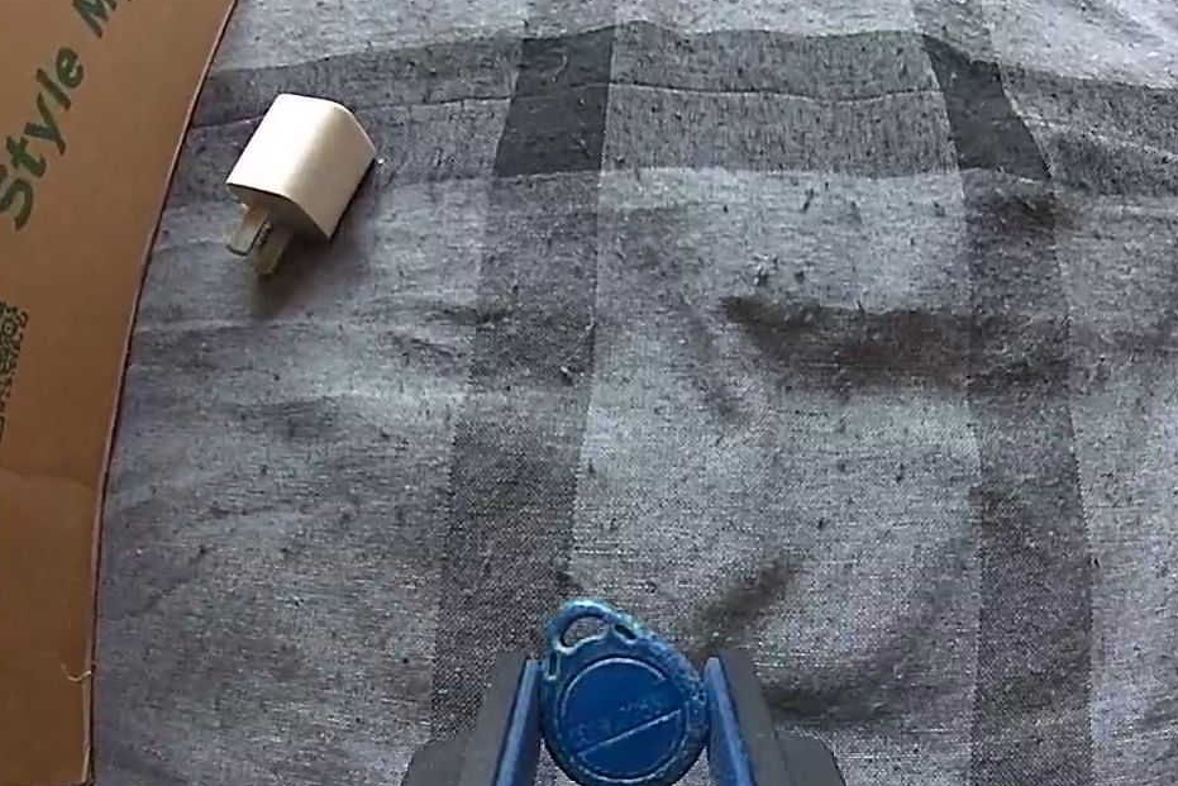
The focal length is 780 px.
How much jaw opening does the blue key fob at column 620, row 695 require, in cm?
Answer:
The blue key fob at column 620, row 695 is approximately 2.7 cm in width.
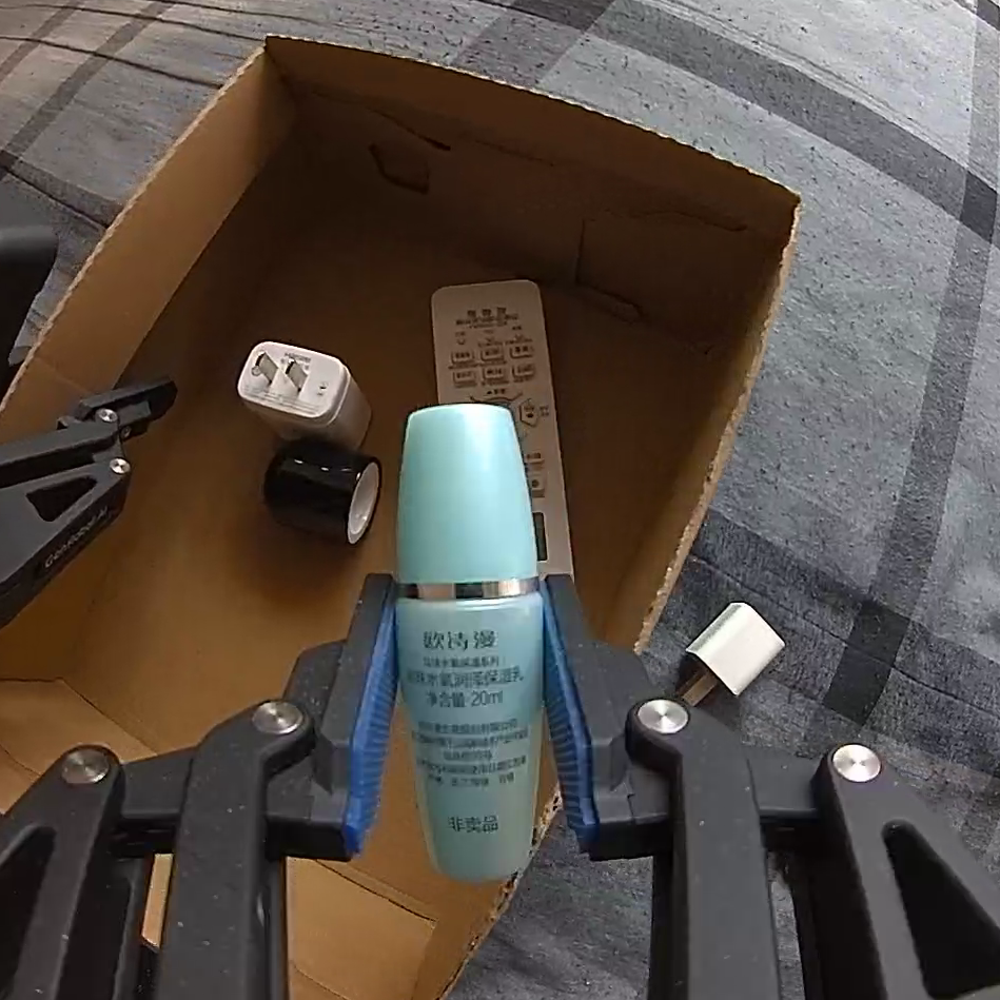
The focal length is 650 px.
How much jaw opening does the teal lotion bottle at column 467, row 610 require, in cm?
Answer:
The teal lotion bottle at column 467, row 610 is approximately 2.5 cm in width.
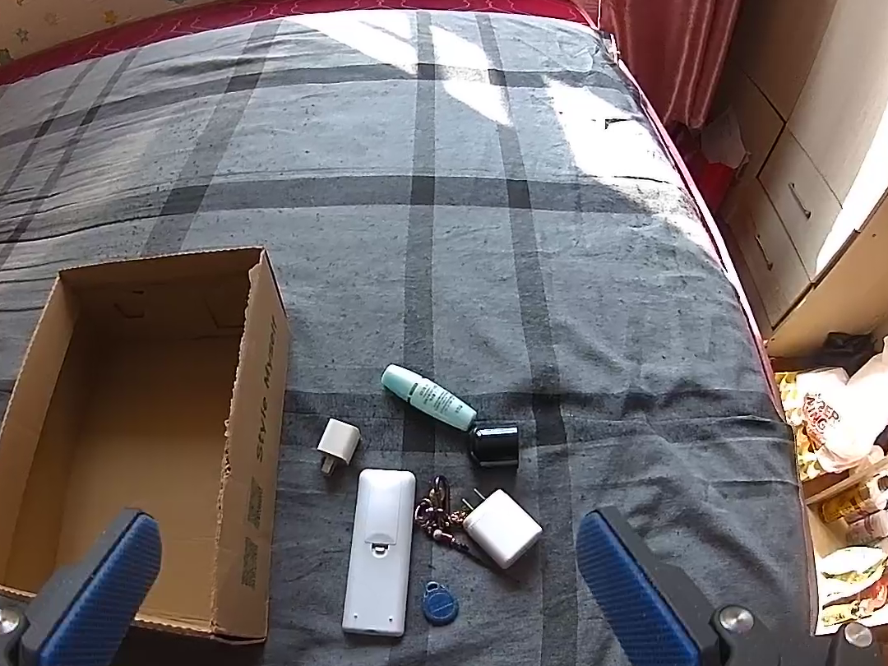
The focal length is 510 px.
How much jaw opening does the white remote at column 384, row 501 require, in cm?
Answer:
The white remote at column 384, row 501 is approximately 4.5 cm in width.
